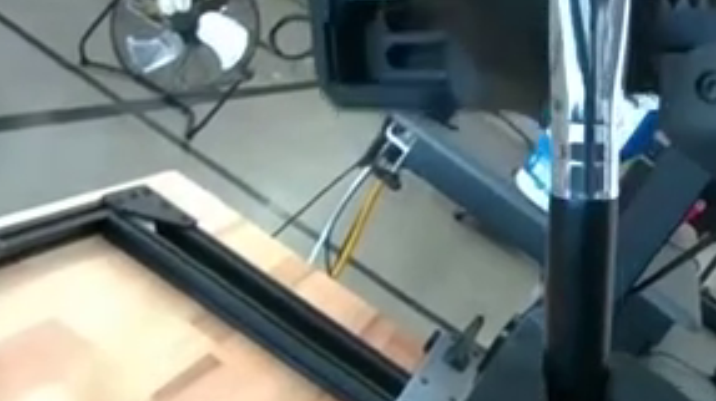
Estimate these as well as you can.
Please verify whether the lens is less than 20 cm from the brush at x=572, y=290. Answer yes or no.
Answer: yes
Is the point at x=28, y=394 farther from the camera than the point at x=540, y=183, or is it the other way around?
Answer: point at x=540, y=183
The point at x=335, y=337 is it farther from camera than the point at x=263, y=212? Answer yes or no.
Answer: no
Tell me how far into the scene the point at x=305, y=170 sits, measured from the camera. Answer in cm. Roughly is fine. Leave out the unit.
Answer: 347
